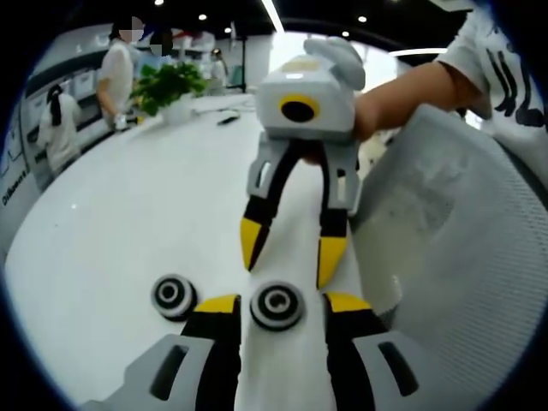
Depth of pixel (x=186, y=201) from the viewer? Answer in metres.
0.246 m
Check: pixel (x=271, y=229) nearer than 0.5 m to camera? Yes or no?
yes
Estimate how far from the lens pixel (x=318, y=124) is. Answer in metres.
0.118 m
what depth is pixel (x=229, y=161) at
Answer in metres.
0.344 m
